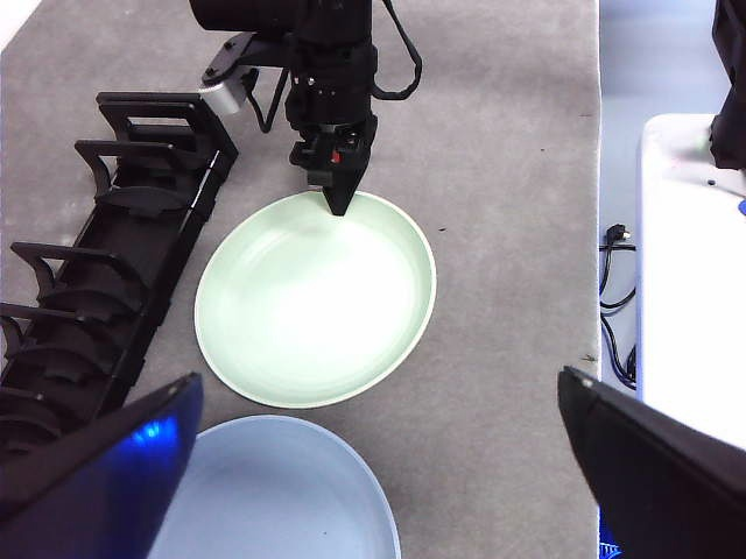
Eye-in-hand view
The pale green plate: how wide, in m? Reply in plain English.
Answer: 0.199 meters
